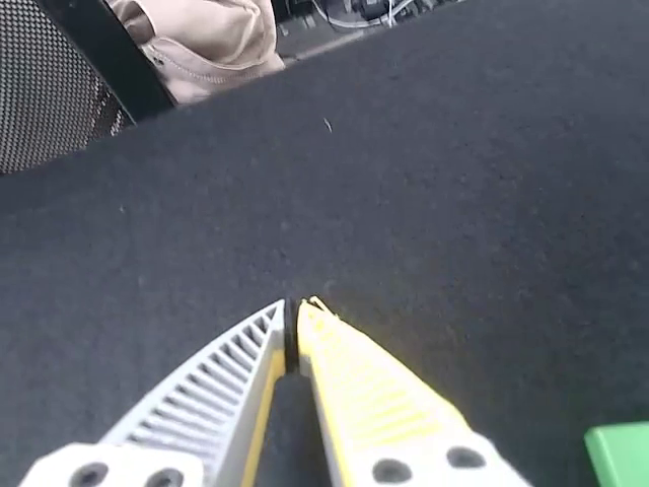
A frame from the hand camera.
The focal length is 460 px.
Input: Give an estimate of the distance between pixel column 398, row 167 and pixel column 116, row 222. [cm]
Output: 11.3cm
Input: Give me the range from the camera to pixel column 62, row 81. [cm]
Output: 35.3cm
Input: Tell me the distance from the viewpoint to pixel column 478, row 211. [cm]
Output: 15.2cm
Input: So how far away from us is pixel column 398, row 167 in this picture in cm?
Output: 16.9cm
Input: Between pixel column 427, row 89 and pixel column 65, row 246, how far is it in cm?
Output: 15.7cm
